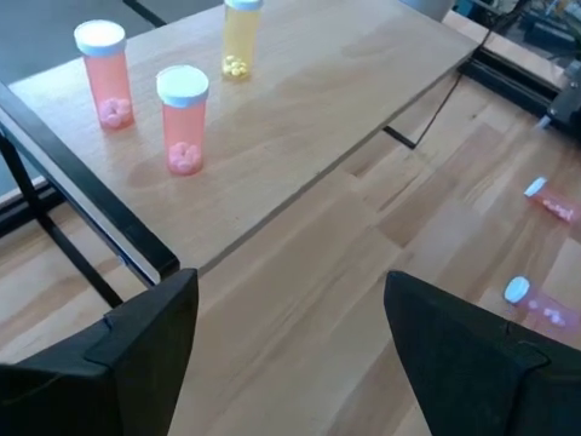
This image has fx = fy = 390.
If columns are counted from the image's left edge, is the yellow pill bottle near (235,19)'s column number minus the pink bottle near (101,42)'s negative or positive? positive
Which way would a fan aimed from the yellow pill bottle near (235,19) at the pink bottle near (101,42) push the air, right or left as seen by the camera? left
